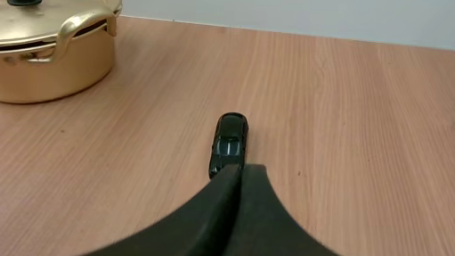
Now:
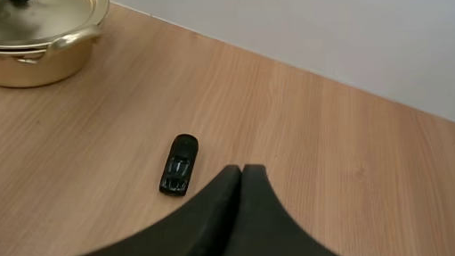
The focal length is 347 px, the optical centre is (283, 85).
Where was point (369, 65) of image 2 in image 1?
[425, 13]
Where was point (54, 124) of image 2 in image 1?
[81, 130]
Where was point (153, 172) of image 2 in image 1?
[200, 161]
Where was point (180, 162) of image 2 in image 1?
[229, 142]
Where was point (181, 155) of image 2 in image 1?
[229, 135]
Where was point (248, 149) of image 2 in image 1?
[309, 122]
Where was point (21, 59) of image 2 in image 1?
[32, 59]
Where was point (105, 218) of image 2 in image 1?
[148, 220]
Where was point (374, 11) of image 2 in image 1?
out of view
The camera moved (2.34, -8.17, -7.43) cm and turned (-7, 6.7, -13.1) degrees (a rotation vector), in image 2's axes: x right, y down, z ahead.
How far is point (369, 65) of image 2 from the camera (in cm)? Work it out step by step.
Same point in image 1: (425, 13)
Lens distortion: small
Corrected for the turn = (425, 13) rotated by (7, -6.7, 13.1) degrees = (400, 1)
Parallax in y = 1 - 65 = -64 px
Pixels from centre = 1 - 85 = -84 px
Depth = (focal length * move down - pixels from centre * move ahead) / parallax = (347 * (-8.17) - (-84) * (-7.43)) / (-64) = (-2834.99 - 624.12) / (-64) = -3459.11 / (-64) = 54.0 cm
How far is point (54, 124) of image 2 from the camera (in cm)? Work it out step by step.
Same point in image 1: (81, 130)
Lens distortion: small
Corrected for the turn = (81, 130) rotated by (7, -6.7, 13.1) degrees = (22, 34)
Parallax in y = 34 - 124 = -90 px
Pixels from centre = 34 - 85 = -51 px
Depth = (focal length * move down - pixels from centre * move ahead) / parallax = (347 * (-8.17) - (-51) * (-7.43)) / (-90) = (-2834.99 - 378.93) / (-90) = -3213.92 / (-90) = 35.7 cm
